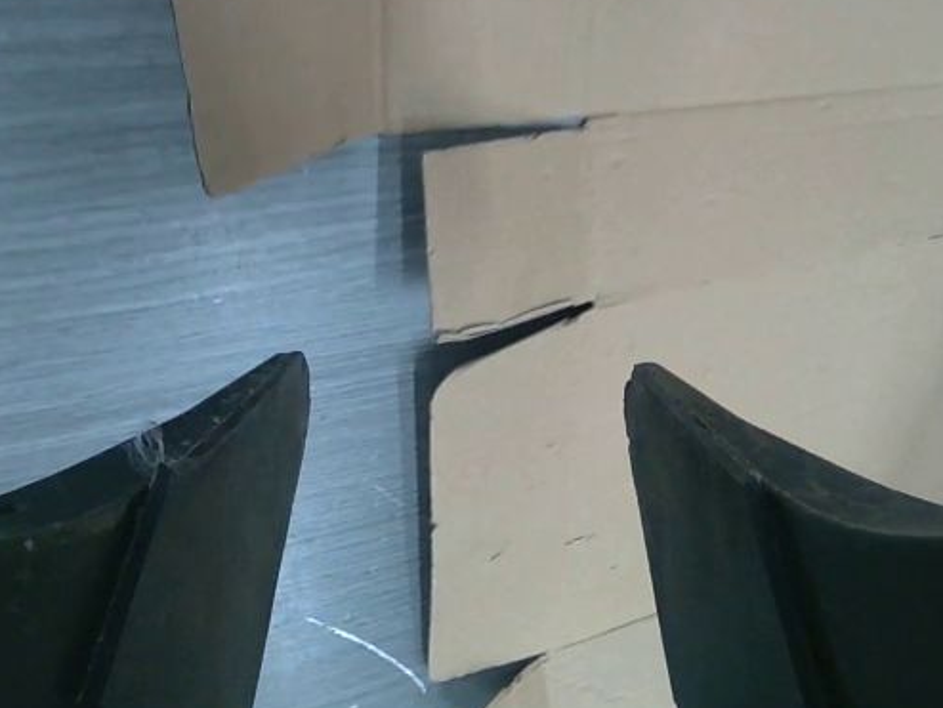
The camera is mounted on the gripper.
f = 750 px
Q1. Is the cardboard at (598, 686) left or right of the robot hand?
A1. right

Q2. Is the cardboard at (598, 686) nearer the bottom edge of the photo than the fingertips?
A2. yes

